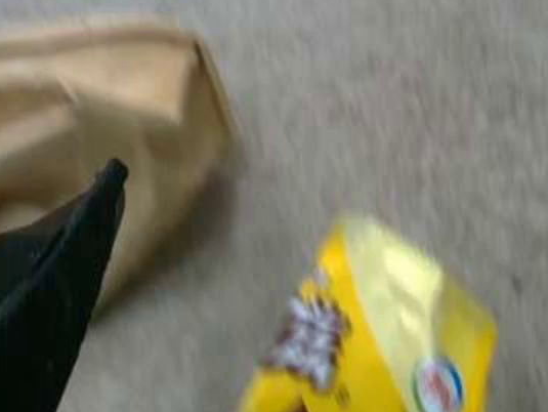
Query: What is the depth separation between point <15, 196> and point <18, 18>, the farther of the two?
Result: about 7.9 centimetres
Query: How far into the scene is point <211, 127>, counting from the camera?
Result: about 19.6 centimetres
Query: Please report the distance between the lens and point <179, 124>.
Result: about 17.5 centimetres
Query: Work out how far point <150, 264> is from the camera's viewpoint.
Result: about 19.5 centimetres
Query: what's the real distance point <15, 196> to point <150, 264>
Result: about 5.0 centimetres
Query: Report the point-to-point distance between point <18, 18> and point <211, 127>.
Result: about 11.6 centimetres
